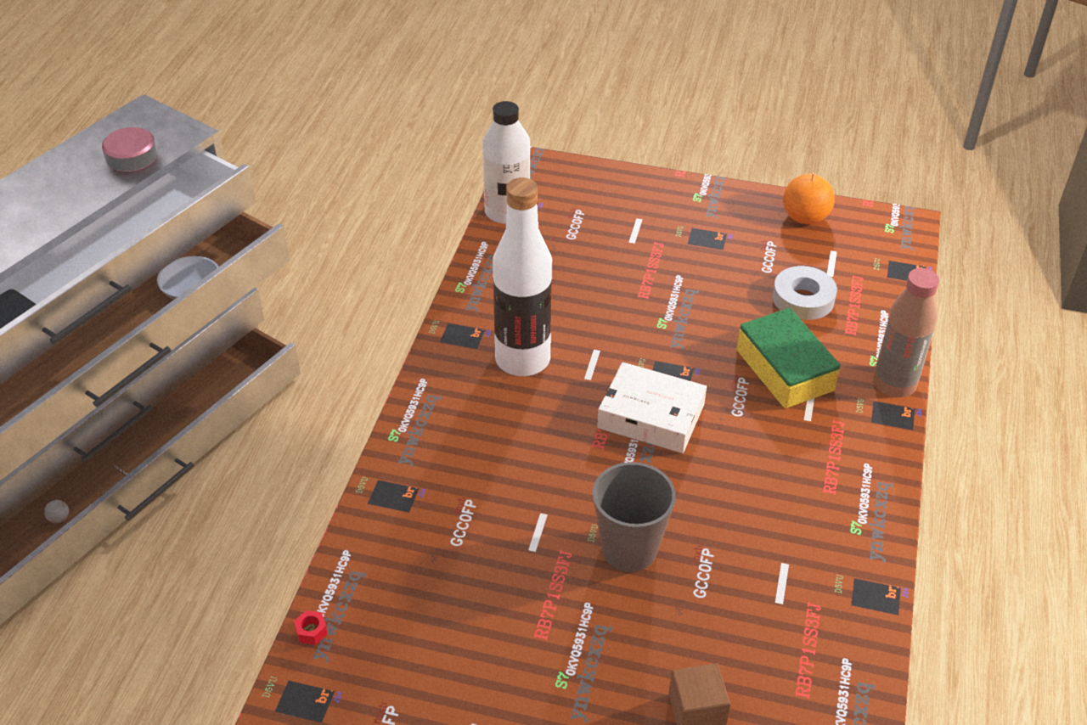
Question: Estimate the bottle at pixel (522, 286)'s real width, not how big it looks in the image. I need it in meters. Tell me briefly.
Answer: About 0.06 m.

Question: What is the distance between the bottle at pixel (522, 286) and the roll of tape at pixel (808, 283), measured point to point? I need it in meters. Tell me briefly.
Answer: About 0.37 m.

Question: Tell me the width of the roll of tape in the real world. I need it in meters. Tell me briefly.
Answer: roughly 0.07 m

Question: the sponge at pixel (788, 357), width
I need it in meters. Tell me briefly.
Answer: Close to 0.07 m.

